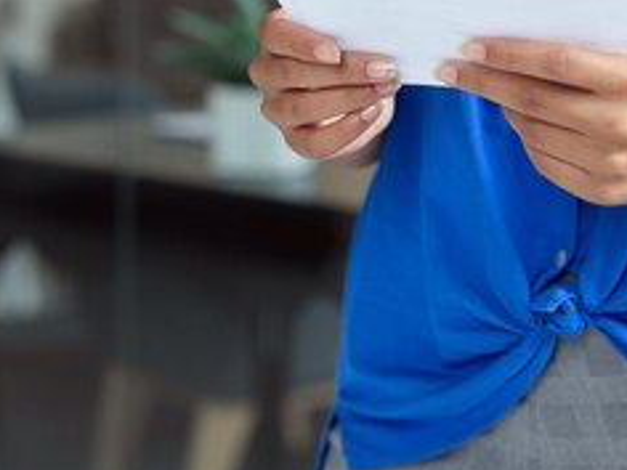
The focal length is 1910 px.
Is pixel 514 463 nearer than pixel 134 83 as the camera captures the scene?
Yes

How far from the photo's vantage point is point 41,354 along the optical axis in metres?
2.64

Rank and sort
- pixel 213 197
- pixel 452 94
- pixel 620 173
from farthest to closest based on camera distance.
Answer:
1. pixel 213 197
2. pixel 452 94
3. pixel 620 173

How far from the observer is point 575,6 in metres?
0.91

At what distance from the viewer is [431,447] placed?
114cm

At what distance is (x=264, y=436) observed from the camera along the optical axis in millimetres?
2346

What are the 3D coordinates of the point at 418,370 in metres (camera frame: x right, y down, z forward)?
(0.06, 0.08, 1.16)

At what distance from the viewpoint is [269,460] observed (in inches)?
92.2

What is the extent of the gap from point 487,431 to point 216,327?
1299 mm

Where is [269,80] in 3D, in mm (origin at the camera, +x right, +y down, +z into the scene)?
(-25, -88, 1092)

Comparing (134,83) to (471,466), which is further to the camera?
(134,83)

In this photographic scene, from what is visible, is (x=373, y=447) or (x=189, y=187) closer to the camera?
(x=373, y=447)

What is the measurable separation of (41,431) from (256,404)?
425 millimetres

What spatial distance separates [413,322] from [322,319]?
1098 millimetres

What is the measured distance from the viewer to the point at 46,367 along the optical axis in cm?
263

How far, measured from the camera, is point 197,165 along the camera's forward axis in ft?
7.86

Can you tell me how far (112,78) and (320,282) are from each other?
44cm

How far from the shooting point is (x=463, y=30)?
0.95 m

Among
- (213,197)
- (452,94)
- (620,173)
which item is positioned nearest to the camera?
(620,173)

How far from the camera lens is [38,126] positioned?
104 inches

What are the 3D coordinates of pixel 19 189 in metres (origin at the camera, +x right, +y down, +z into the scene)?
(-0.41, -0.06, 2.69)

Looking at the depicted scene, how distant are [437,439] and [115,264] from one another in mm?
1426

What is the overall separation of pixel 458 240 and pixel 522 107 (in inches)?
7.0
